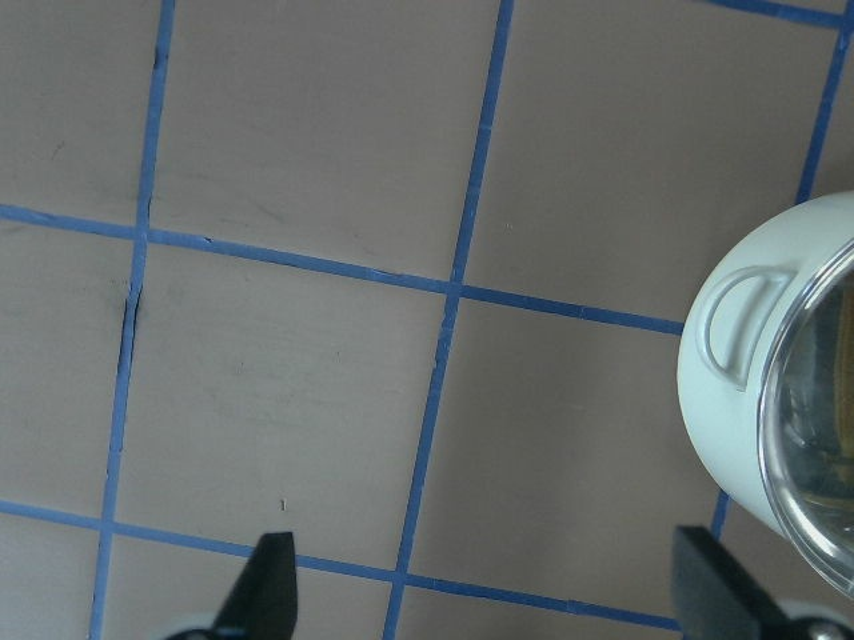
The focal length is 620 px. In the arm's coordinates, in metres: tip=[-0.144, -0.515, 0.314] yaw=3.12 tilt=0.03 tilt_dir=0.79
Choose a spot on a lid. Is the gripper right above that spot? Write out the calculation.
Lid: pixel (807, 390)
Going straight down, the gripper lands at: (454, 345)
Offset right in the picture ≈ 0.249 m
Offset up in the picture ≈ -0.028 m
Picture right, in the arm's axes = (cos(yaw), sin(yaw)) = (cos(3.12), sin(3.12)) = (-1.000, 0.022)
Picture up, in the arm's axes = (-sin(yaw), cos(yaw)) = (-0.022, -1.000)
Move = offset right * picture right + offset up * picture up = 0.249 * (-1.000, 0.022) + (-0.028) * (-0.022, -1.000) = (-0.248, 0.033) m
Goal = tip + move = (-0.144, -0.515) + (-0.248, 0.033) = (-0.392, -0.482) m
Distance to move = sqrt((-0.248)^2 + 0.033^2) = 0.250 m
Lined up (within 0.02 m)? 0.250 >= 0.02, so no
